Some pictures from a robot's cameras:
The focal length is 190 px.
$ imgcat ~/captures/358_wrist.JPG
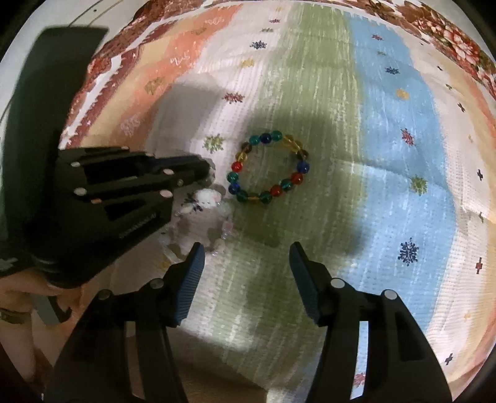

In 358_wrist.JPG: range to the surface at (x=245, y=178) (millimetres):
153
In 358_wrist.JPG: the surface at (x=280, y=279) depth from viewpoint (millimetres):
129
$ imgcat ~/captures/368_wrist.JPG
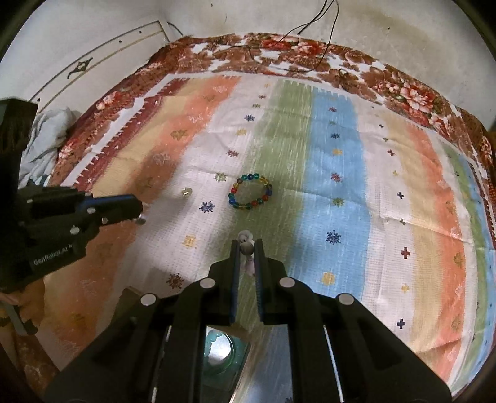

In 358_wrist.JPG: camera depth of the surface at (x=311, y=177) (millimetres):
143
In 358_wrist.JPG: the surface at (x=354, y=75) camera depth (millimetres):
162
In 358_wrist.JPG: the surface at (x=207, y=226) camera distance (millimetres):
148
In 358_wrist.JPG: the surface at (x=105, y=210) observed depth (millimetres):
68
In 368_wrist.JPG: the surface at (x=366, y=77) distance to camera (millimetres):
535
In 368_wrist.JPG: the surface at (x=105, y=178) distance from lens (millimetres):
320
